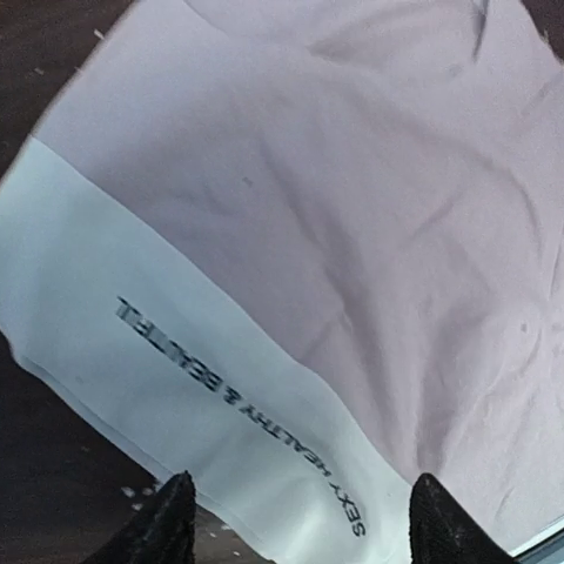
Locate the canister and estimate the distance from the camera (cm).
I can't tell, because I don't see any canister.
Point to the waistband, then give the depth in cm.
(146,341), 14.1 centimetres
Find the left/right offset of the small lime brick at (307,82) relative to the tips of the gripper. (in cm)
There isn't a small lime brick in this view.
